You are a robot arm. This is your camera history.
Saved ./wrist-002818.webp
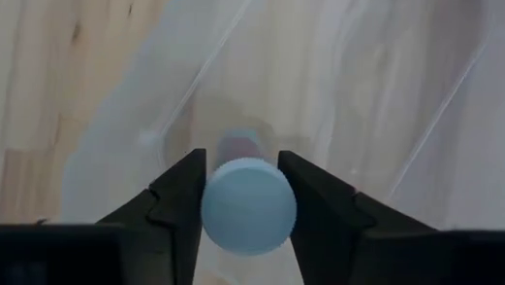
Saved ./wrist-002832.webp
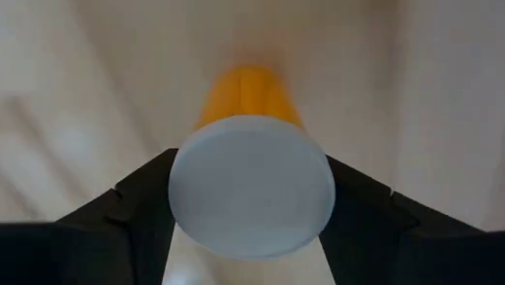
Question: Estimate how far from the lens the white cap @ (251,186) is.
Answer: It's 3.1 inches away.

